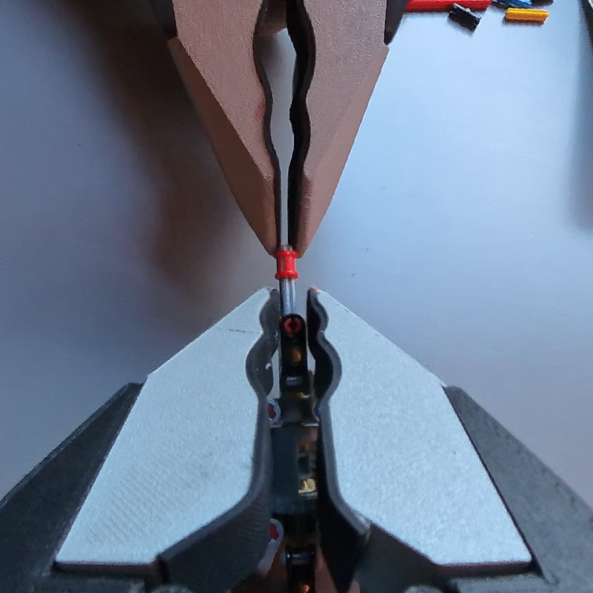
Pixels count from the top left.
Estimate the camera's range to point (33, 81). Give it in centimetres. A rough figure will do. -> 21 cm
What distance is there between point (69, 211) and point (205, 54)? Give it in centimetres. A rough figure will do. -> 9 cm
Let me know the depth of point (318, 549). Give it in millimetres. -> 119 mm
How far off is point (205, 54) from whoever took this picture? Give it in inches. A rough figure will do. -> 5 in
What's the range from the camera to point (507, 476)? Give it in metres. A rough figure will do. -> 0.07 m
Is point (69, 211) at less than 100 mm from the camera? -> no
